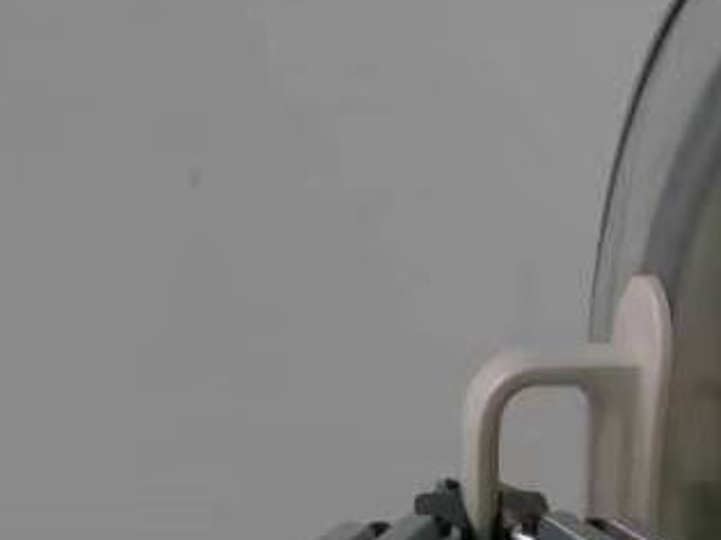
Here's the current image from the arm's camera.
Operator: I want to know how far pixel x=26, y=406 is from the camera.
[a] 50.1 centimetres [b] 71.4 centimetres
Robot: a
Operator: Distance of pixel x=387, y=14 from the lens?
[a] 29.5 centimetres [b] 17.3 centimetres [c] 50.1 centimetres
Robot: c
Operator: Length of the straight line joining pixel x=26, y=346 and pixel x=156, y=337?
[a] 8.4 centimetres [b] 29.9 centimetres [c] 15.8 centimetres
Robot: a
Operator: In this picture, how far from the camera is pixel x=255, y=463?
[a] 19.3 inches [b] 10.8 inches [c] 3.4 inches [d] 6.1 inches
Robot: a
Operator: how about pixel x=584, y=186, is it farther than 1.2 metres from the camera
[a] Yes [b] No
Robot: b
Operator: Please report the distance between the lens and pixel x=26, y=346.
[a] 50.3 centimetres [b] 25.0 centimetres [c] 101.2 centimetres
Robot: a
